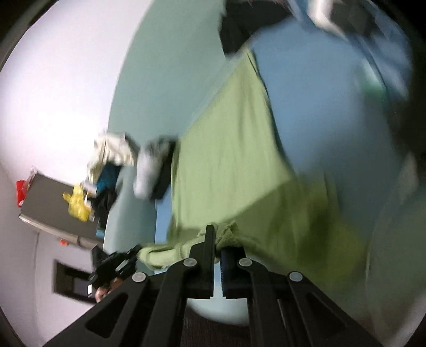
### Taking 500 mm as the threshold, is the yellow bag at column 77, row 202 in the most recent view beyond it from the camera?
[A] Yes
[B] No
[A] Yes

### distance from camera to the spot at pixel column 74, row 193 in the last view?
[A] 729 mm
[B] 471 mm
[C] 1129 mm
[C] 1129 mm

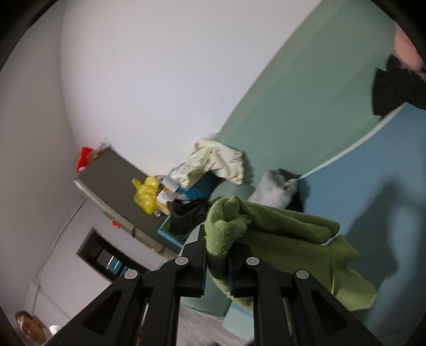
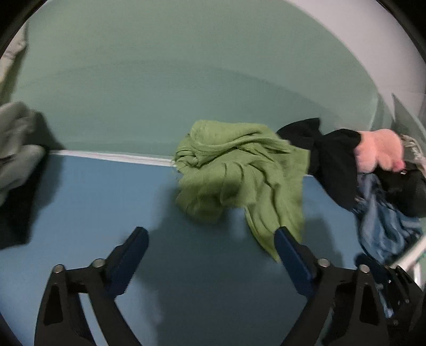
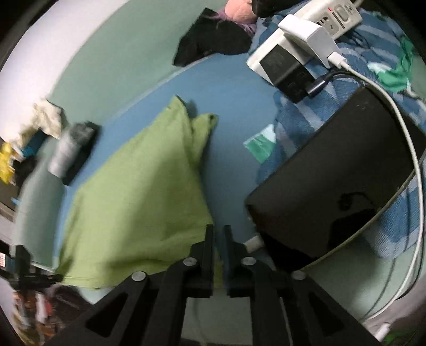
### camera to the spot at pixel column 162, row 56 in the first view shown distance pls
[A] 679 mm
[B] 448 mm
[B] 448 mm

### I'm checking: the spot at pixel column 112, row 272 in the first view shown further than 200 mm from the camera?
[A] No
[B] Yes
[B] Yes

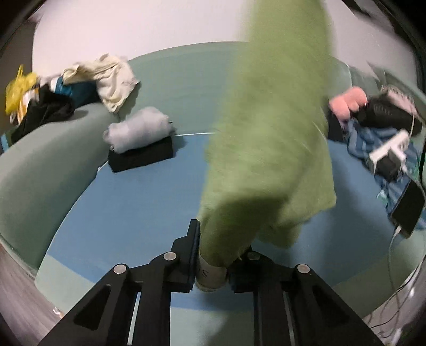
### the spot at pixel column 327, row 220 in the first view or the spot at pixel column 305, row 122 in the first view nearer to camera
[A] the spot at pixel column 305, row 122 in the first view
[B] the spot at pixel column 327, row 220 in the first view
[B] the spot at pixel column 327, row 220 in the first view

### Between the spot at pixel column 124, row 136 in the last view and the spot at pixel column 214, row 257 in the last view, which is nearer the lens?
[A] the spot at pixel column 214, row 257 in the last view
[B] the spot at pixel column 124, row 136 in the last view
[A] the spot at pixel column 214, row 257 in the last view

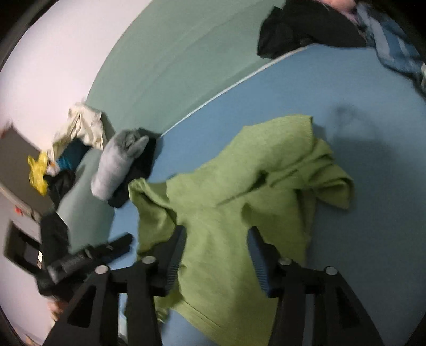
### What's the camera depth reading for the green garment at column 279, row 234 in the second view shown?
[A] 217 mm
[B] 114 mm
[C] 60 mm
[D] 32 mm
[B] 114 mm

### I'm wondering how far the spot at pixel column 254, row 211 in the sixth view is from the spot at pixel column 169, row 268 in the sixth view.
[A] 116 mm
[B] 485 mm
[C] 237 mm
[A] 116 mm

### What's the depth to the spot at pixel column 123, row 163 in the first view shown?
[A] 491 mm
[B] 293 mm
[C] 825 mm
[C] 825 mm

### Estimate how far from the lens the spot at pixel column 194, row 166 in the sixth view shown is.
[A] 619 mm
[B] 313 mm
[B] 313 mm

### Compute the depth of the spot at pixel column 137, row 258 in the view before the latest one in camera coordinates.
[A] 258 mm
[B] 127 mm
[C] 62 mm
[A] 258 mm

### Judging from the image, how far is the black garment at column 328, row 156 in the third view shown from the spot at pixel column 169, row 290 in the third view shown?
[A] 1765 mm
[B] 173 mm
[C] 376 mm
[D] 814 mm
[C] 376 mm

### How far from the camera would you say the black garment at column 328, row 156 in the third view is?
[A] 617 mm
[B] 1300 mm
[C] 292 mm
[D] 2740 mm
[C] 292 mm

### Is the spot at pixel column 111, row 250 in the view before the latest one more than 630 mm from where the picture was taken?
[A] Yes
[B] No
[B] No

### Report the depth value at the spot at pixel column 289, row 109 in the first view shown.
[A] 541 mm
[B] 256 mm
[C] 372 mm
[B] 256 mm

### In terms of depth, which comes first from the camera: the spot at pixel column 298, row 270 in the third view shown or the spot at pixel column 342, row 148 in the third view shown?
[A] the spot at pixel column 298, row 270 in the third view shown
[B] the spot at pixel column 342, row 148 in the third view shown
[A] the spot at pixel column 298, row 270 in the third view shown

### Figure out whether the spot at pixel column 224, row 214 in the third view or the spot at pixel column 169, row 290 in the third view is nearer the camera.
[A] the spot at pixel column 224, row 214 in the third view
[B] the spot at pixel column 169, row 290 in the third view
[B] the spot at pixel column 169, row 290 in the third view

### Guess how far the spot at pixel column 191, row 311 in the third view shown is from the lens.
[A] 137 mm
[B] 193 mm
[A] 137 mm

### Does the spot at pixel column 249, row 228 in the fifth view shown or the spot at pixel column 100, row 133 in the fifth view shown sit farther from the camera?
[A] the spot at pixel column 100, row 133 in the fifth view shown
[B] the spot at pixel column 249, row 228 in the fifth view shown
[A] the spot at pixel column 100, row 133 in the fifth view shown

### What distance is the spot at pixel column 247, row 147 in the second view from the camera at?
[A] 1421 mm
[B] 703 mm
[B] 703 mm

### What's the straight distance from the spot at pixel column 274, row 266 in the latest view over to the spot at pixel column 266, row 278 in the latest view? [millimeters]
8 mm

